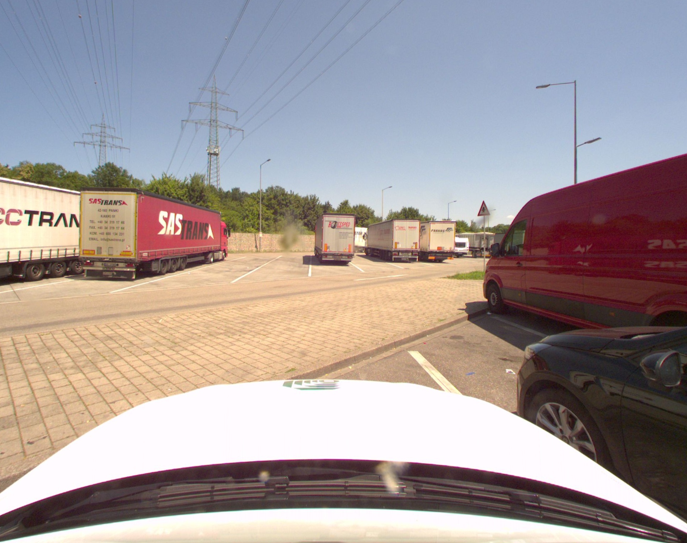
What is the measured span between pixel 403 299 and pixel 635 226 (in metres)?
5.51

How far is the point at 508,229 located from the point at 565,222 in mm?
1955

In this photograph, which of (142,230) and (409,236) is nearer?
(142,230)

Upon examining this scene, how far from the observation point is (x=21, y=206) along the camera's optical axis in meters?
12.3

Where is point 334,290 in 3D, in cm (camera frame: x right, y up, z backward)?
(-38, -65, -1206)

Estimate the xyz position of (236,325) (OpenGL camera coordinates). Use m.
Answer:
(-2.00, -0.98, -6.28)

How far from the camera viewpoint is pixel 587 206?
18.2 feet

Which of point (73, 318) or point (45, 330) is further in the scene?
point (73, 318)

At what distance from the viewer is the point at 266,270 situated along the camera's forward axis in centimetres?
2141

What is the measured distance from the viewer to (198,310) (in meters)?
7.20

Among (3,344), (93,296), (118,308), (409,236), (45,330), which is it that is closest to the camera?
(3,344)

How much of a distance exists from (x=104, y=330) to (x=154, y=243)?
11.6 meters

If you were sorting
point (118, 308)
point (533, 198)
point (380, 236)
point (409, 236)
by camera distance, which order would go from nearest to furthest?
1. point (533, 198)
2. point (118, 308)
3. point (409, 236)
4. point (380, 236)

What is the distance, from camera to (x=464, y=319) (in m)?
7.74

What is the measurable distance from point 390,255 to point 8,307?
28.7m

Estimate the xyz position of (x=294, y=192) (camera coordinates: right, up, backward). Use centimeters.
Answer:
(-863, 1320, -5758)

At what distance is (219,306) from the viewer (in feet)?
25.5

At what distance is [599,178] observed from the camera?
212 inches

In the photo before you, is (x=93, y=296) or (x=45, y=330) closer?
(x=45, y=330)

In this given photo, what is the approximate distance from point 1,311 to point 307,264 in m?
20.3

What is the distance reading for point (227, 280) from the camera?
15847 mm

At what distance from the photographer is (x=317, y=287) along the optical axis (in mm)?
13249

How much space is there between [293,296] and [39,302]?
7354 millimetres
